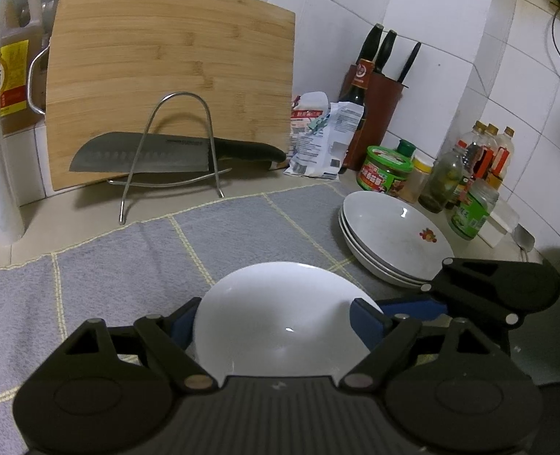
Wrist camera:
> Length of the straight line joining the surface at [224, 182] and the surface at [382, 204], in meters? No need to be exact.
approximately 0.25 meters
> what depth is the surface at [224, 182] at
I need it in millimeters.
approximately 422 millimeters
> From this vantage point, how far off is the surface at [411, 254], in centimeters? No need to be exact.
approximately 37 centimeters
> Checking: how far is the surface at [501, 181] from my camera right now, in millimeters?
approximately 669 millimeters
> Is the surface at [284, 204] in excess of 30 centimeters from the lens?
yep
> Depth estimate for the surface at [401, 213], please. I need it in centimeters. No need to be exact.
approximately 41 centimeters
